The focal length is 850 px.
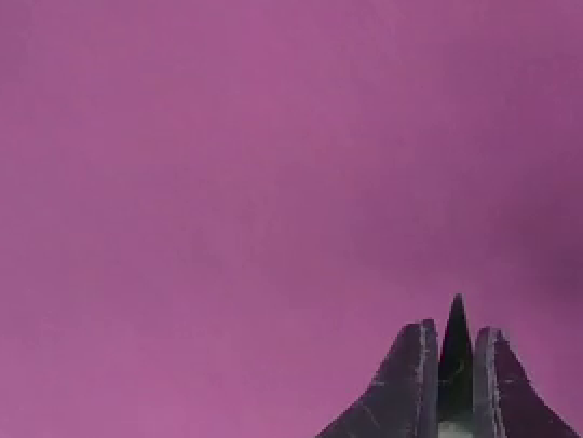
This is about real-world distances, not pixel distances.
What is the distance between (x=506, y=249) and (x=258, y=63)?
0.060 meters

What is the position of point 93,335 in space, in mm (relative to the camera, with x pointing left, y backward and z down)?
(48, -224, 29)

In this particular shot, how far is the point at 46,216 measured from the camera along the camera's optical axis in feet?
0.692

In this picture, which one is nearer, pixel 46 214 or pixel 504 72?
pixel 504 72

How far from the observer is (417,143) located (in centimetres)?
16.2

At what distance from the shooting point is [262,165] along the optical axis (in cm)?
17.9

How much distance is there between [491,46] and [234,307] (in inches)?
3.47

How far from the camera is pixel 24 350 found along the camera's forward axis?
9.38 inches

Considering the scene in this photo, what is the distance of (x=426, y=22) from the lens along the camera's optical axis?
0.492ft

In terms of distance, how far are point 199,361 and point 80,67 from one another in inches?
2.93

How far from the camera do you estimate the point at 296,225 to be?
0.183 m

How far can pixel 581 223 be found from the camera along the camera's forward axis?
15.5cm

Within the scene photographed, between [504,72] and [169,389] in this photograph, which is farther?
[169,389]

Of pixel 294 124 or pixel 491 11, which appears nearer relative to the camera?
pixel 491 11

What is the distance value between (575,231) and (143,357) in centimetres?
11.5

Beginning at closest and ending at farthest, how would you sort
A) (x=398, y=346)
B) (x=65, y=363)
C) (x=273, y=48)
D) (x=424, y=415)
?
(x=424, y=415)
(x=398, y=346)
(x=273, y=48)
(x=65, y=363)

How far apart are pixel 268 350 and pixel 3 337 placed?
7.7cm

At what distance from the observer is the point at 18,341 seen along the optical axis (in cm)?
23.7

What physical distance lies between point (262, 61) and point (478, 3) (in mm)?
44

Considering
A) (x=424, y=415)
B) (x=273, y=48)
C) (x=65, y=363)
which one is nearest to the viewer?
(x=424, y=415)

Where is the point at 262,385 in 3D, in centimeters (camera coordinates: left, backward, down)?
(0.6, -21.0, 4.0)

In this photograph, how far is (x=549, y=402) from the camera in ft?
0.582

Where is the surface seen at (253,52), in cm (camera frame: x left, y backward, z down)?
(0.7, -16.7, -3.2)
